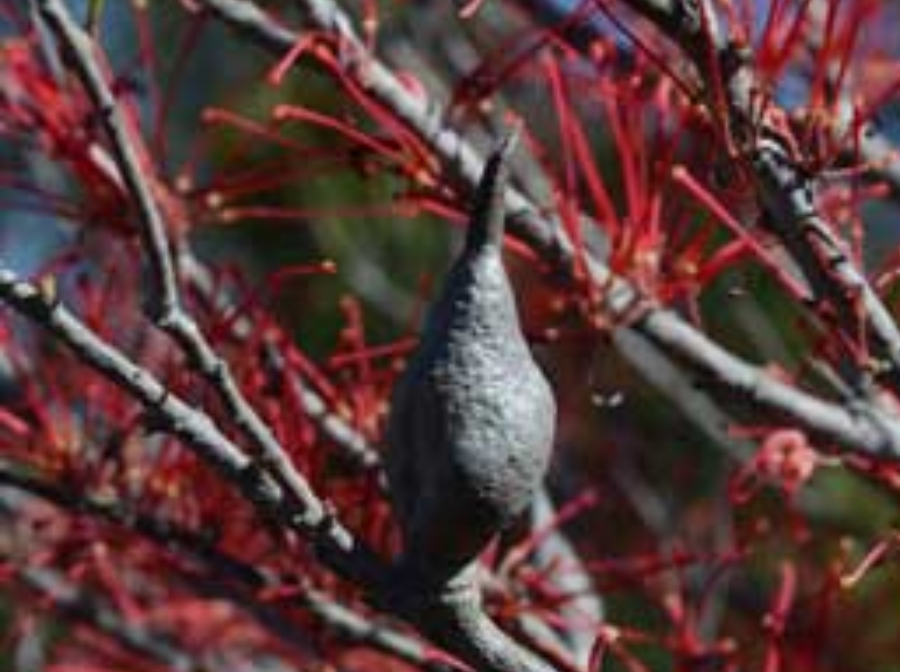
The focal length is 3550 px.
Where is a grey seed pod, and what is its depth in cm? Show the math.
Pixel: (471, 407)
Opposite edges: (442, 582), (509, 134)
Size in pixels = √((509 - 442)² + (582 - 134)²) = 453 px
True size ≈ 3.2 cm
Depth = focal length · true size / size in pixels = 3550 · 3.2 / 453 = 25.1 cm
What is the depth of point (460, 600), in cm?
25.4
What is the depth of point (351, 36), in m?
0.323
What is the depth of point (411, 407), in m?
0.251
